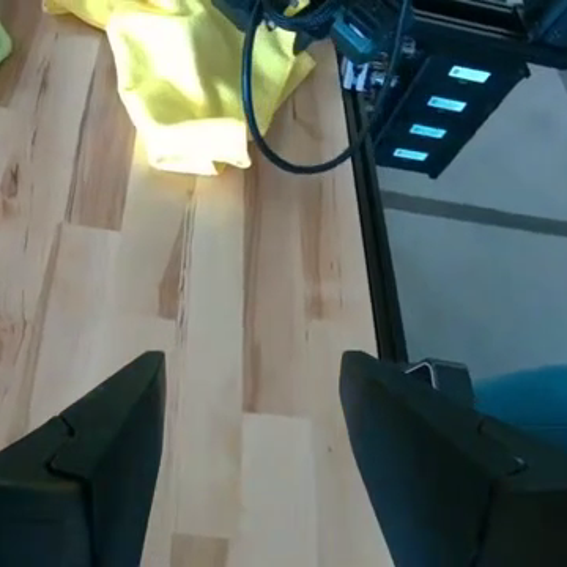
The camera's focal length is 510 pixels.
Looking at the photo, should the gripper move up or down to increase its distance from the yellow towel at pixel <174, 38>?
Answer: down
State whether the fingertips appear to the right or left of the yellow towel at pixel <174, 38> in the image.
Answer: right
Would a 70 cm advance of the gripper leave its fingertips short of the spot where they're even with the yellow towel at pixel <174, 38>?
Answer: no
